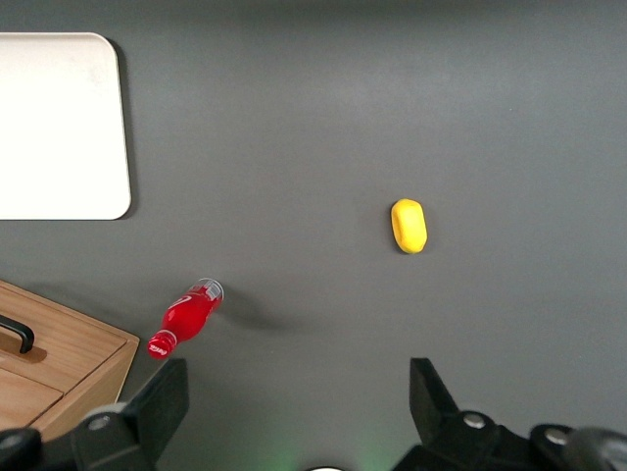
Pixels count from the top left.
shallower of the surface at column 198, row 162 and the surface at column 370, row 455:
surface at column 198, row 162
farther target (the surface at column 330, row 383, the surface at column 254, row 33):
surface at column 330, row 383
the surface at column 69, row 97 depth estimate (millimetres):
552
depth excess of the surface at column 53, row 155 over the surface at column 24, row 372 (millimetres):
105
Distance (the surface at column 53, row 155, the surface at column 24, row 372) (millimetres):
312
